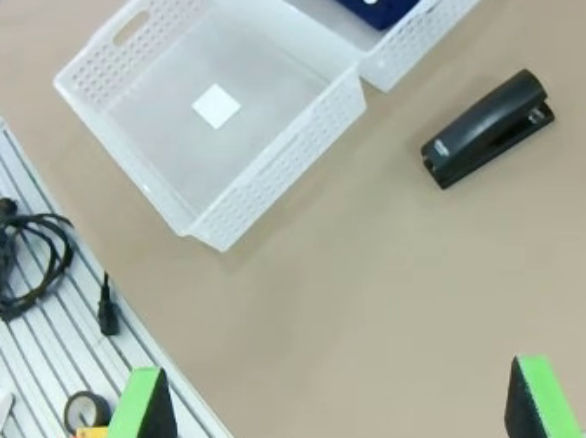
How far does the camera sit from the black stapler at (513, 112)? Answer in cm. 49
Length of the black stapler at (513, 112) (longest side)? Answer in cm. 11
